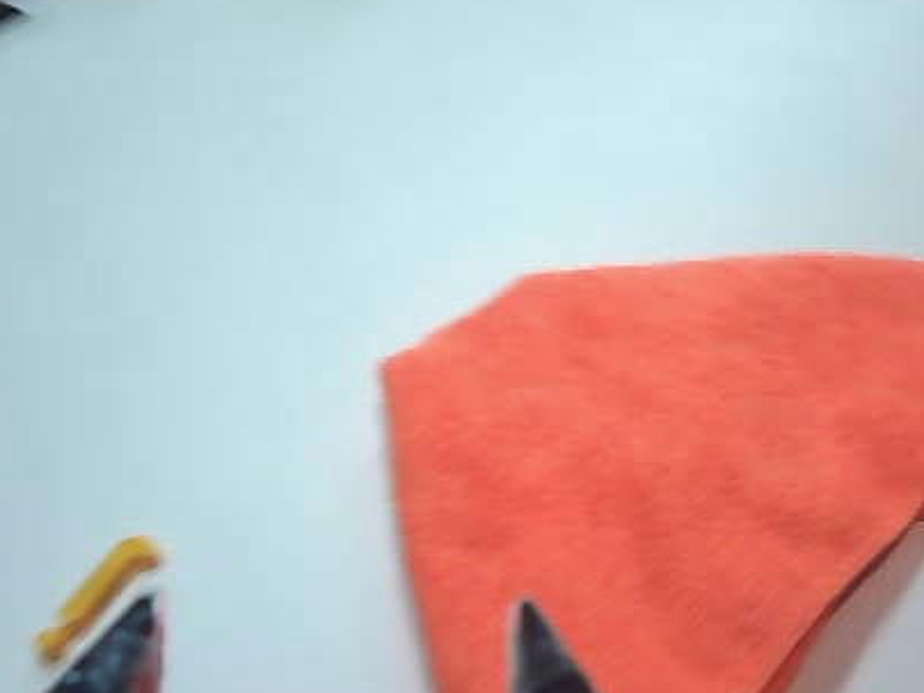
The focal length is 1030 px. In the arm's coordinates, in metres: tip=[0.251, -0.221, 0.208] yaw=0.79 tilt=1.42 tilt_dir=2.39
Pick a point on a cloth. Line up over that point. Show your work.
Cloth: pixel (675, 453)
Spot straight below the gripper: below the image
Offset right in the image ~ 0.053 m
Offset up in the image ~ 0.152 m
Image right, in the arm's axes = (cos(yaw), sin(yaw)) = (cos(0.79), sin(0.79)) = (0.704, 0.710)
Image up, in the arm's axes = (-sin(yaw), cos(yaw)) = (-0.710, 0.704)
Move = offset right * image right + offset up * image up = 0.053 * (0.704, 0.710) + 0.152 * (-0.710, 0.704) = (-0.071, 0.145) m
New position = tip + move = (0.251, -0.221) + (-0.071, 0.145) = (0.180, -0.076) m
Distance to move = sqrt((-0.071)**2 + 0.145**2) = 0.161 m
Lined up already (within 0.02 m)? 0.161 >= 0.02, so no
